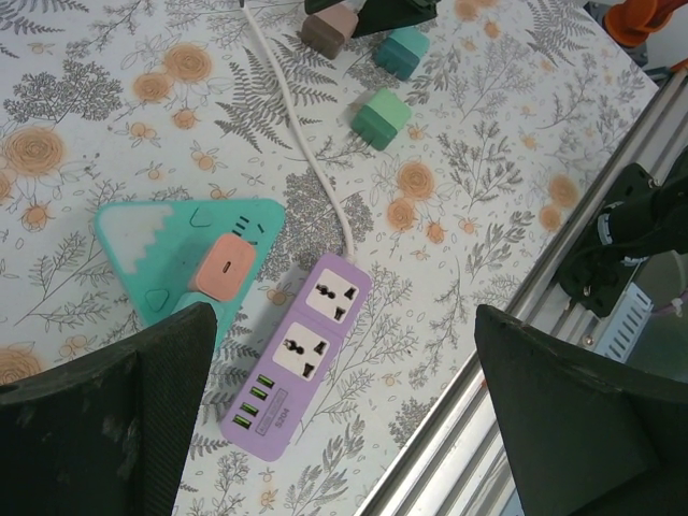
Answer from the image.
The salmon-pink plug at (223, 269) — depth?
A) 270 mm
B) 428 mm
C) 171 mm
A
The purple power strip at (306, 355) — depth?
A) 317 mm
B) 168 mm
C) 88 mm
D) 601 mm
A
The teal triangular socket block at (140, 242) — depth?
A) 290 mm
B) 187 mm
A
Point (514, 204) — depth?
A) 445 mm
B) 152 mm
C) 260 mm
A
